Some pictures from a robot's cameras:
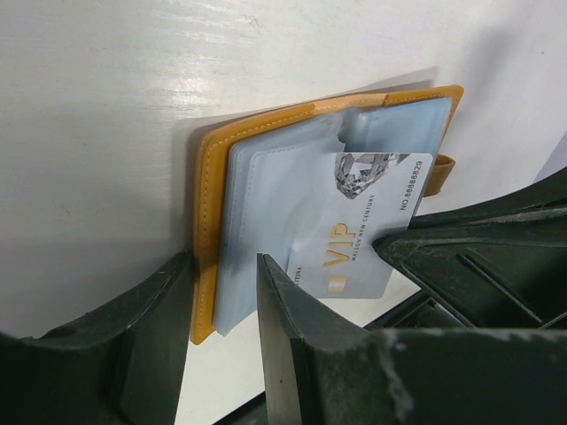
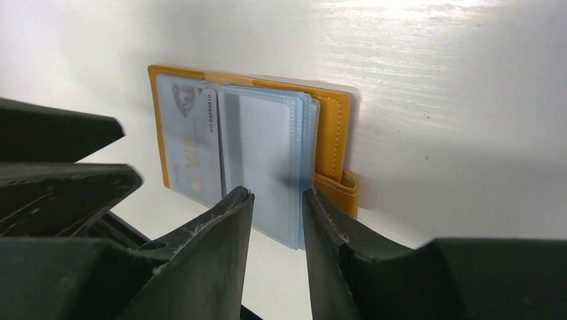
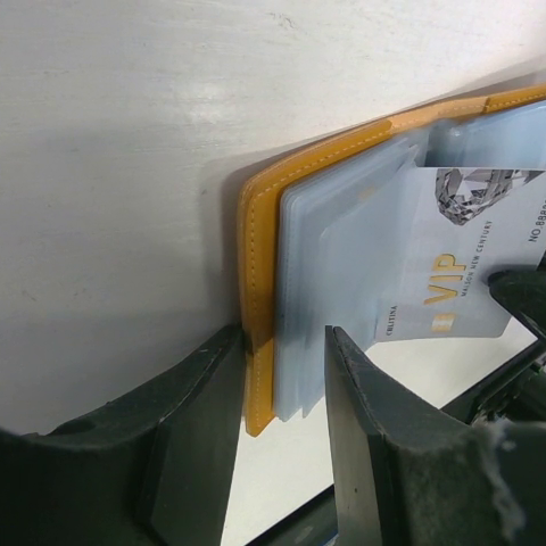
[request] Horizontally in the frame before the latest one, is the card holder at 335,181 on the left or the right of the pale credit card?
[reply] right
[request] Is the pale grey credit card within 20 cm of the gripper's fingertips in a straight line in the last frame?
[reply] yes
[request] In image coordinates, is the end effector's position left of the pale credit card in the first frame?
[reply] yes
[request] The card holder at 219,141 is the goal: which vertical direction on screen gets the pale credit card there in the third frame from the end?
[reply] up
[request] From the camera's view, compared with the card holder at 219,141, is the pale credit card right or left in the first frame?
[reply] right
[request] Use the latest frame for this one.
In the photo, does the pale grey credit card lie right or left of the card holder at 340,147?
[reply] right
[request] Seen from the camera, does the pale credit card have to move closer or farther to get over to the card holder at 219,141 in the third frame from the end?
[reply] closer
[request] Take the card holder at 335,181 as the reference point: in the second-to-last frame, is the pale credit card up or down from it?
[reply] up
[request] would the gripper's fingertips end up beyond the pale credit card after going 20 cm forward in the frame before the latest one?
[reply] yes
